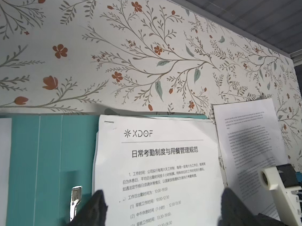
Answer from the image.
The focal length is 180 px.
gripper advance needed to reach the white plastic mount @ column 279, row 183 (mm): 126
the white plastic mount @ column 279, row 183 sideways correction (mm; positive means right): +180
